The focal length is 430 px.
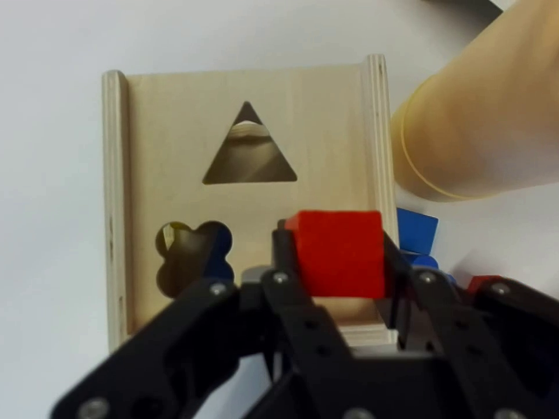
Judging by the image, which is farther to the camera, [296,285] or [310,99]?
[310,99]

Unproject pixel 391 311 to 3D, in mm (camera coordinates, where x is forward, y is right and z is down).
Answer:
(141, 36, 33)

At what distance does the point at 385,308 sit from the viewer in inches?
5.73

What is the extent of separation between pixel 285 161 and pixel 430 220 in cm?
16.4

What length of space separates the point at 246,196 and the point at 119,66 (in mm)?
208

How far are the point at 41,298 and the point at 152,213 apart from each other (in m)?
0.185

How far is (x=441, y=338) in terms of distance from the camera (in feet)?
0.312

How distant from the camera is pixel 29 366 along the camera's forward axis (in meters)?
0.325

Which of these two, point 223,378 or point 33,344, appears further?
point 33,344

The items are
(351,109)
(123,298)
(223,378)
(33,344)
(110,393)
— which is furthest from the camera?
(33,344)

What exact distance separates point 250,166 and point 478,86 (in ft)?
0.369

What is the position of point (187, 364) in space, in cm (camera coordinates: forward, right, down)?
(9.7, -2.1, 3.6)

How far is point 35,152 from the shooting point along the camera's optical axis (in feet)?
1.105

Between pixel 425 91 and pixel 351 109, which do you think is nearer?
pixel 351 109

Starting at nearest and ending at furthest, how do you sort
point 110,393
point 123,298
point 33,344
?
1. point 110,393
2. point 123,298
3. point 33,344

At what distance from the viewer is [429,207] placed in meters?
0.354

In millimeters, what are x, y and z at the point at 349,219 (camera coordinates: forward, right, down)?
(154, 24, 3)

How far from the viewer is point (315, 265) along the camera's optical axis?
0.149 metres

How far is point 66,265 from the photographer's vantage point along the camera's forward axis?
13.04 inches

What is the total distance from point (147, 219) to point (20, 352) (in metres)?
0.210

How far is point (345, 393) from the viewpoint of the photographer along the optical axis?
0.248 feet

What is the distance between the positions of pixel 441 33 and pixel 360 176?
21.6 centimetres

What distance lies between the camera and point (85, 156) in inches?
13.32
